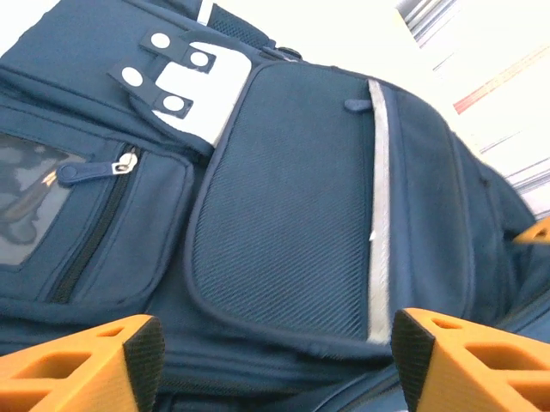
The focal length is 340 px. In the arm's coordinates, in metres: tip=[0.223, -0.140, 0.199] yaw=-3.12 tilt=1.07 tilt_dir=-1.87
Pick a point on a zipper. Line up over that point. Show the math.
Zipper: at (71, 173)
Spot straight below the gripper: (175, 356)
Error right in the picture: about -0.074 m
Error up in the picture: about 0.102 m
Picture right, in the arm's axes = (cos(yaw), sin(yaw)) = (cos(-3.12), sin(-3.12)) = (-1.000, -0.022)
Picture up, in the arm's axes = (-sin(yaw), cos(yaw)) = (0.022, -1.000)
Move = error right * picture right + error up * picture up = -0.074 * (-1.000, -0.022) + 0.102 * (0.022, -1.000) = (0.076, -0.100) m
Target = tip + move = (0.223, -0.140) + (0.076, -0.100) = (0.299, -0.240) m
Distance to move = sqrt(0.076^2 + (-0.100)^2) = 0.126 m
Lined up already (within 0.02 m)? 0.126 >= 0.02, so no
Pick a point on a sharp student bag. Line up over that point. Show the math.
Sharp student bag: at (232, 189)
Spot straight below the gripper: (175, 356)
Error right in the picture: about 0.012 m
Error up in the picture: about 0.089 m
Picture right, in the arm's axes = (cos(yaw), sin(yaw)) = (cos(-3.12), sin(-3.12)) = (-1.000, -0.022)
Picture up, in the arm's axes = (-sin(yaw), cos(yaw)) = (0.022, -1.000)
Move = error right * picture right + error up * picture up = 0.012 * (-1.000, -0.022) + 0.089 * (0.022, -1.000) = (-0.010, -0.089) m
Target = tip + move = (0.223, -0.140) + (-0.010, -0.089) = (0.213, -0.229) m
Distance to move = sqrt((-0.010)^2 + (-0.089)^2) = 0.090 m
Lined up already (within 0.02 m)? 0.090 >= 0.02, so no
